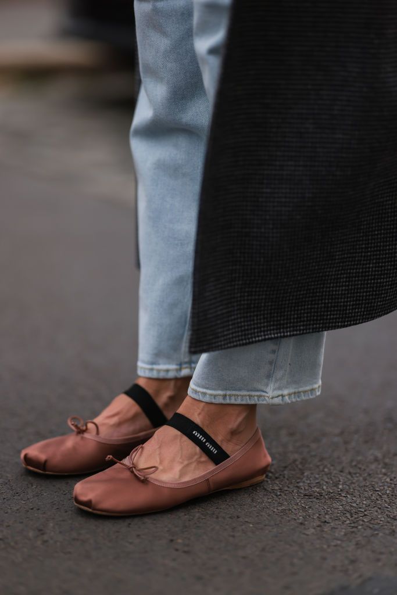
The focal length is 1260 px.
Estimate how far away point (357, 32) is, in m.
1.317
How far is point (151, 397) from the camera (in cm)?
155.6
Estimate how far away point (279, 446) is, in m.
1.644
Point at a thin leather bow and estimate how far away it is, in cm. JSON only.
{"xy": [133, 466], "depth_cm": 142.8}
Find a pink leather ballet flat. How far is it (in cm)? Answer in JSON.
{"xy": [168, 495], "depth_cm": 141.7}
